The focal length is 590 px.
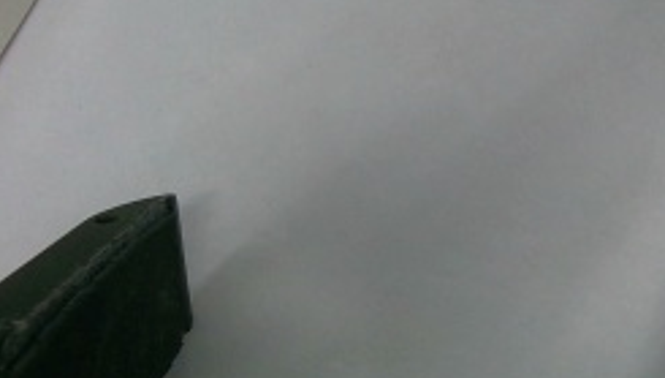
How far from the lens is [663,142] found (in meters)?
0.104

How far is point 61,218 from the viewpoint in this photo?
0.115m

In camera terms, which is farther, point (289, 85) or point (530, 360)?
point (289, 85)

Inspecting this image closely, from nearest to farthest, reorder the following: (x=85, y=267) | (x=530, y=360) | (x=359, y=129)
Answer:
(x=85, y=267) → (x=530, y=360) → (x=359, y=129)

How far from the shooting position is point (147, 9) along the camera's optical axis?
133 mm

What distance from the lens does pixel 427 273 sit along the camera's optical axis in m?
0.101

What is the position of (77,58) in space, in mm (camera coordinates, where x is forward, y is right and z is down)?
(129, -52, -27)

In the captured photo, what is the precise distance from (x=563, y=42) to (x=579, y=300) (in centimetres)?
5.4

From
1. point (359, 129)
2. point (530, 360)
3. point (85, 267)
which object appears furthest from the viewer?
point (359, 129)

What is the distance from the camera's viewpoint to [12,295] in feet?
0.211

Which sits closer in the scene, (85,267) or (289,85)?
(85,267)

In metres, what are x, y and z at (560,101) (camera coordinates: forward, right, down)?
(0.110, 0.045, -0.017)

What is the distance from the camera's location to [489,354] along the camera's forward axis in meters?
0.094

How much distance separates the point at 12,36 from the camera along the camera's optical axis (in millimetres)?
134

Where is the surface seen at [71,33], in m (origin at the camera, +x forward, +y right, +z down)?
(0.132, -0.054, -0.033)

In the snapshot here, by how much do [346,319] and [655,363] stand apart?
0.167 feet

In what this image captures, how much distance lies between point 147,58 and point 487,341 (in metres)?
0.088

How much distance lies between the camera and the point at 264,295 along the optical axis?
0.339ft

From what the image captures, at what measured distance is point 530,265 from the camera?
3.87 inches

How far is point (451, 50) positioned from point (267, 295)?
0.060 metres

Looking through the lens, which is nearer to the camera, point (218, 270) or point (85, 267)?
point (85, 267)

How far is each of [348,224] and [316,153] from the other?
16 mm
